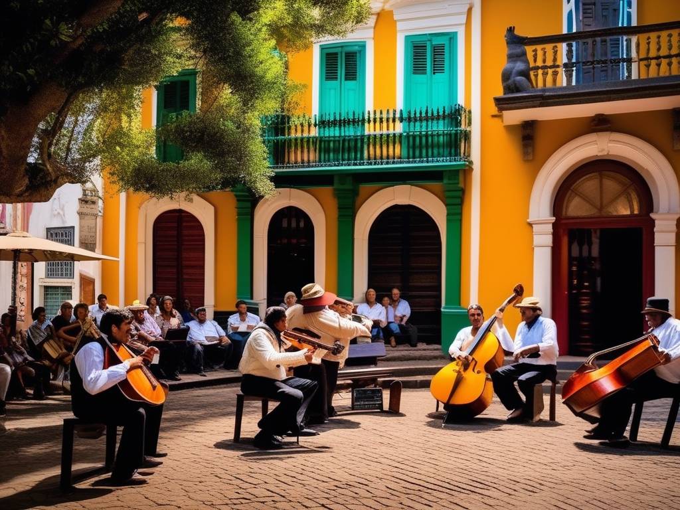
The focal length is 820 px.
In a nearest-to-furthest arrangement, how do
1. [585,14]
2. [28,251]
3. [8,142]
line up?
1. [8,142]
2. [28,251]
3. [585,14]

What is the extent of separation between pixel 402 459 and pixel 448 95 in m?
10.3

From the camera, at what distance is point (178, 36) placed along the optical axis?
560 inches

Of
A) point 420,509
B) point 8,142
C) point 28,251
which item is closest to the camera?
point 420,509

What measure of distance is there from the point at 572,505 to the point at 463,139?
1067 cm

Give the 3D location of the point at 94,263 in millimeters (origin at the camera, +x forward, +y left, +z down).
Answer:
(18953, 5685, 192)

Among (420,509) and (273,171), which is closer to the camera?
(420,509)

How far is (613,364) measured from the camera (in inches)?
326

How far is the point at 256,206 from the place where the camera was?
17.8m

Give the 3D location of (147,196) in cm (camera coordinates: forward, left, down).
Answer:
(1856, 438, -132)

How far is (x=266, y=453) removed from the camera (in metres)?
7.75

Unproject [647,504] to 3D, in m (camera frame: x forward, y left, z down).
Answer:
(6.01, -2.26, 1.83)

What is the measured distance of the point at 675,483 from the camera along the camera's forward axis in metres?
6.64

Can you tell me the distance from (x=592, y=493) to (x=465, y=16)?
11.7 metres

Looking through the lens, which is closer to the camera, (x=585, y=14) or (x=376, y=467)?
(x=376, y=467)

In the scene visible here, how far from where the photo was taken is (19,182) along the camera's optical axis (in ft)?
30.5

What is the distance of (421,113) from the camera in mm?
15930

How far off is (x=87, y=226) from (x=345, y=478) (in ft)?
45.7

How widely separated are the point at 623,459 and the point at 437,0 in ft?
36.5

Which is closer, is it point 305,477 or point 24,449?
point 305,477

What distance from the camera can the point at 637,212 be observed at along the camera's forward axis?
14758 millimetres

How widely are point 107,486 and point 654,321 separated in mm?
5540

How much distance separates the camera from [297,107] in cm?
1725
